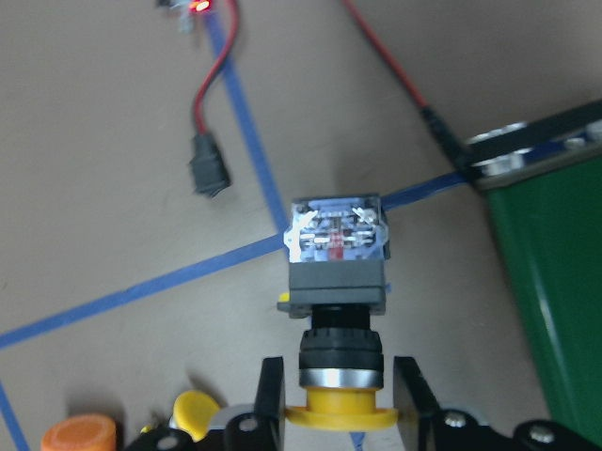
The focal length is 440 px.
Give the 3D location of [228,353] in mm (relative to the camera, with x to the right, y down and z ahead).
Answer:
(-53, 90, 308)

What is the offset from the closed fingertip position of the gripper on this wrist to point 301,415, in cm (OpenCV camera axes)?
(-1.3, 0.2, -2.4)

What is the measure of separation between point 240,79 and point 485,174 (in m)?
0.17

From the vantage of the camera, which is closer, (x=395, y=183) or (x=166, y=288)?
(x=395, y=183)

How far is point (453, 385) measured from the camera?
29.6 centimetres

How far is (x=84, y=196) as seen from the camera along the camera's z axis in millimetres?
304

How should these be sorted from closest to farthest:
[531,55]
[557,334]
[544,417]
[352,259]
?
1. [352,259]
2. [557,334]
3. [531,55]
4. [544,417]

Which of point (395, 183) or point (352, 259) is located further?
point (395, 183)

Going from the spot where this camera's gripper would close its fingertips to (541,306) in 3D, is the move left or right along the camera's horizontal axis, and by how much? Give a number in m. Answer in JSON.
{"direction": "right", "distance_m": 0.104}

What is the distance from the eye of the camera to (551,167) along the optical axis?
0.21 metres

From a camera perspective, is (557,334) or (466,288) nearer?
(557,334)

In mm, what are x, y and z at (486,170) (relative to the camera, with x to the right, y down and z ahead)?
(89, -28, 213)

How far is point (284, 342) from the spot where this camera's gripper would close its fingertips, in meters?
0.15

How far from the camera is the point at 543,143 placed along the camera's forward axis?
0.692 feet

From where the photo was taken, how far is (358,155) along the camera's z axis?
0.28 m

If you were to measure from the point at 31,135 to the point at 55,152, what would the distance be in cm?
2.1

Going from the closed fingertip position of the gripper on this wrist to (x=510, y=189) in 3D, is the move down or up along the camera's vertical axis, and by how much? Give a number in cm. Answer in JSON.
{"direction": "up", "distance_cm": 7.6}

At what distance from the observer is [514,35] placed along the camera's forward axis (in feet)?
0.88

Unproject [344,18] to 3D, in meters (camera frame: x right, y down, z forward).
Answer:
(0.026, -0.132, 0.276)

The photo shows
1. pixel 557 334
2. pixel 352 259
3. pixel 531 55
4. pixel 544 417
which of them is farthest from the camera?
pixel 544 417

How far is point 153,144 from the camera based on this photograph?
0.29 metres

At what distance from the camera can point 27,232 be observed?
0.31 metres

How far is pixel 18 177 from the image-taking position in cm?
30.7

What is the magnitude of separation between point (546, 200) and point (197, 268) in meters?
0.22

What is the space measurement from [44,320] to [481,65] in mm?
347

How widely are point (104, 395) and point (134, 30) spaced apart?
0.847ft

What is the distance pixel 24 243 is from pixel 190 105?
0.515ft
